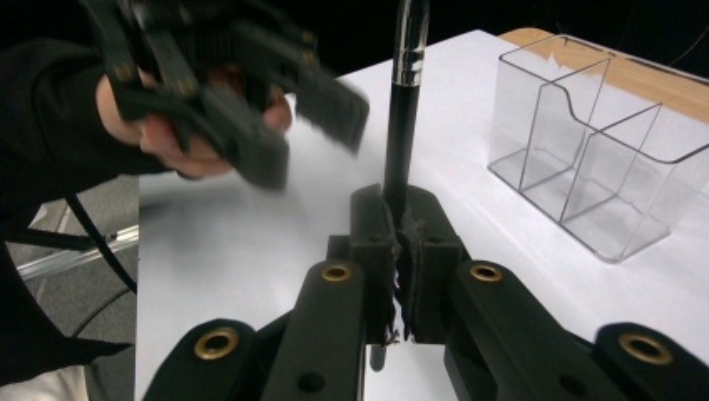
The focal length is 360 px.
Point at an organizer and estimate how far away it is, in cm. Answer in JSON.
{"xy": [599, 139], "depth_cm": 20.6}
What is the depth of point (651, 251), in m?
0.241
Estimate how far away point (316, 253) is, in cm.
28.5
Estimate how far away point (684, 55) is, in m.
1.157
